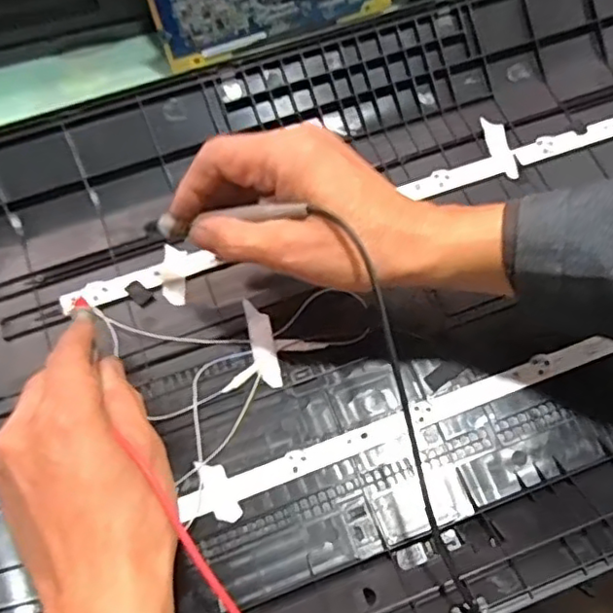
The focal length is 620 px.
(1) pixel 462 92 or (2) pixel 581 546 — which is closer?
(2) pixel 581 546

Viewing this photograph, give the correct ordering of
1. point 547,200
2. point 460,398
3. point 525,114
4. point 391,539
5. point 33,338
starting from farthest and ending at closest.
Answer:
point 525,114, point 33,338, point 460,398, point 391,539, point 547,200

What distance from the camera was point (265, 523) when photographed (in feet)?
1.198

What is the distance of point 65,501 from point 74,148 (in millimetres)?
287

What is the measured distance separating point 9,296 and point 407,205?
285mm

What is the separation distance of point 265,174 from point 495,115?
0.247 m

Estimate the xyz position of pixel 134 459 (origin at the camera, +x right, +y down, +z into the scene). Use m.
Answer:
(-0.078, 0.073, 0.289)

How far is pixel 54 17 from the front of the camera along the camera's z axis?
1.849ft

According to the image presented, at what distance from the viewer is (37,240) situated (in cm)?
46.7

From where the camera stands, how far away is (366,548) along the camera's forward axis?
35.2 centimetres

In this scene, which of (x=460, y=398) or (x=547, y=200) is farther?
(x=460, y=398)

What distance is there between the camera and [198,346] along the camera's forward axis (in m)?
0.421

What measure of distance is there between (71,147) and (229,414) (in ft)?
0.733

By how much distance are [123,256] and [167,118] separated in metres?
0.107

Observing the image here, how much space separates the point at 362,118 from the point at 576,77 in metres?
0.179

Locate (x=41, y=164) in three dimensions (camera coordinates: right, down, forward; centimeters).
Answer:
(-18.2, -9.4, 47.5)

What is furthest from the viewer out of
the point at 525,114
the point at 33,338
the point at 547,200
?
the point at 525,114

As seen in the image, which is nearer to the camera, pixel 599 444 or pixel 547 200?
pixel 547 200

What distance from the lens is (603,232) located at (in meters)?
0.295

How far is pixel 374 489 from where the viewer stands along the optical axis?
1.210ft

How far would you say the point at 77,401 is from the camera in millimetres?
291

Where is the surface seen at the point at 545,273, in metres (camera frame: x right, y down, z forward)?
(0.122, -0.015, 0.307)

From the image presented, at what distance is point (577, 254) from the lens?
0.299 m
